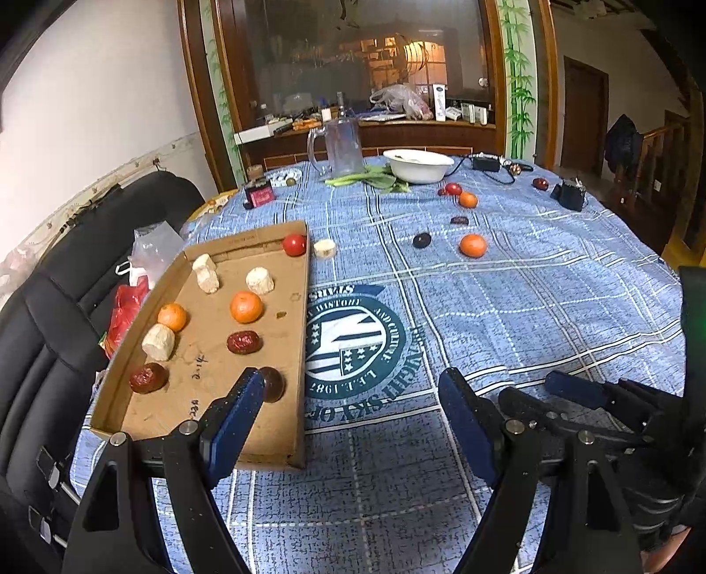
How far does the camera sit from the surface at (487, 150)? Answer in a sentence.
From the viewpoint of this photo, the surface at (487, 150) is 91.3 cm away.
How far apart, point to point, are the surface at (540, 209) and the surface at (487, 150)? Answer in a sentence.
The 3D distance between the surface at (540, 209) and the surface at (487, 150) comes to 72.3 cm.
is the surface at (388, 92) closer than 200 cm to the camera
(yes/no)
yes
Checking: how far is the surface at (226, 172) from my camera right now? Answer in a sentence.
The image puts the surface at (226, 172) at a depth of 139.7 cm.
